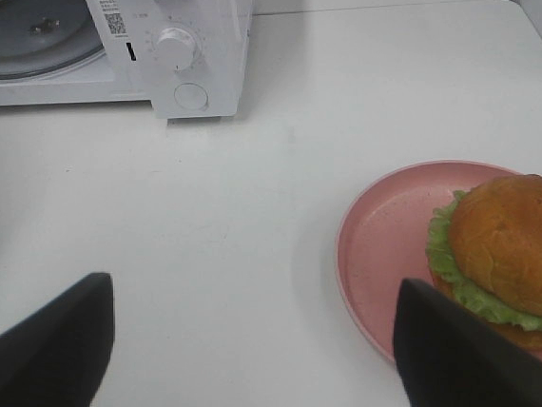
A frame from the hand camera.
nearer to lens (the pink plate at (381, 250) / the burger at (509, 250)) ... The burger
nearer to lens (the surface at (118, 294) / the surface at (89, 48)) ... The surface at (118, 294)
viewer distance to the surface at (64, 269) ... 42.3 cm
